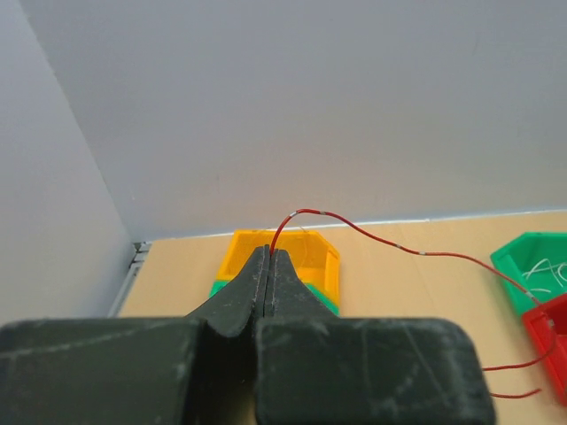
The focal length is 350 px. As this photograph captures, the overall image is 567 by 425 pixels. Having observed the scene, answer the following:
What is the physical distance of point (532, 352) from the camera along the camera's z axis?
0.453 meters

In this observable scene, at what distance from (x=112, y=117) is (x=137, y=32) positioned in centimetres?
14.9

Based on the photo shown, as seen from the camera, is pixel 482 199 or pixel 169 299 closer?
pixel 169 299

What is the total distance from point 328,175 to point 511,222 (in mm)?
372

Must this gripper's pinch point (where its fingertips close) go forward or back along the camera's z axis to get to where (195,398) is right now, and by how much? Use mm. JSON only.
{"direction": "back", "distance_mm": 110}

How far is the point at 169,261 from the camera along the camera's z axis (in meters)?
0.663

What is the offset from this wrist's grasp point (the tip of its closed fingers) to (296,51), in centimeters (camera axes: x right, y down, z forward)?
(2.1, -26.9, 37.6)

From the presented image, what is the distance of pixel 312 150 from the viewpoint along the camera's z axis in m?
0.620

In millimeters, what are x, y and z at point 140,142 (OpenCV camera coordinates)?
(-258, -133, 611)

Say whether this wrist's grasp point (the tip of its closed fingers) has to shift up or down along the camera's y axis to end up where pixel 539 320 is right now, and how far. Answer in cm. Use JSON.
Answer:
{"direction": "down", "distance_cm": 11.7}

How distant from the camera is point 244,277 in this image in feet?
0.350

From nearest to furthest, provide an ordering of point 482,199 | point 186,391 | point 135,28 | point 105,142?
point 186,391 < point 135,28 < point 105,142 < point 482,199

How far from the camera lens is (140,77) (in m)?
0.547

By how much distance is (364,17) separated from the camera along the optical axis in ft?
1.636

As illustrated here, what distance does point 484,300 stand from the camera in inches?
20.74

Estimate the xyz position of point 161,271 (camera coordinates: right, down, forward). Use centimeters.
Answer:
(-23.1, 10.0, 64.1)

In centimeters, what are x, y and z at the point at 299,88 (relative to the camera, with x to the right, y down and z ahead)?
(2.2, -20.8, 55.8)

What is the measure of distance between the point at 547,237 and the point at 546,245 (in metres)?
0.016

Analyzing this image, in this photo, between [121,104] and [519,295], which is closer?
[519,295]

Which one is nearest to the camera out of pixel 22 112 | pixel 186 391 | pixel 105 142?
pixel 186 391

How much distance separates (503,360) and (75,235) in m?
0.653

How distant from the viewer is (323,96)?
1.854 feet

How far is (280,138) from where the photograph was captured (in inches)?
23.92

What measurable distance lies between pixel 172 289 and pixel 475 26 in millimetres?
635

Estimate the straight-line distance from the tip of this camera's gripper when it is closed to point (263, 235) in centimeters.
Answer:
43.6

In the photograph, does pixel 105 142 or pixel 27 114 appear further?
pixel 105 142

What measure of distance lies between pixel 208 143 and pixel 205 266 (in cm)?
22.3
